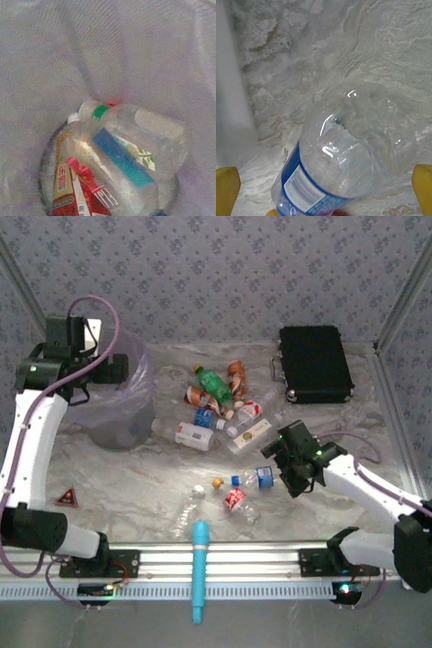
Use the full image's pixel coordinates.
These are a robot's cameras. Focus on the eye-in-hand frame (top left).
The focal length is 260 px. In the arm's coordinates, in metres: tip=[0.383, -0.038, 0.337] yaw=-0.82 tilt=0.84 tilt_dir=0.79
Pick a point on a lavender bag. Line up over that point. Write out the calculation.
Lavender bag: pixel (2, 77)
Where the gripper would land: (132, 209)
Offset right in the picture ≈ -0.118 m
Offset up in the picture ≈ 0.113 m
Picture right, in the arm's axes = (cos(yaw), sin(yaw)) = (cos(-0.82), sin(-0.82)) = (0.682, -0.731)
Picture up, in the arm's axes = (-sin(yaw), cos(yaw)) = (0.731, 0.682)
Move = offset right * picture right + offset up * picture up = -0.118 * (0.682, -0.731) + 0.113 * (0.731, 0.682) = (0.002, 0.163) m
Target = tip + move = (0.383, -0.038) + (0.002, 0.163) = (0.385, 0.125) m
Length of the move = sqrt(0.002^2 + 0.163^2) = 0.163 m
Lined up before moving (within 0.02 m)? 0.163 >= 0.02, so no
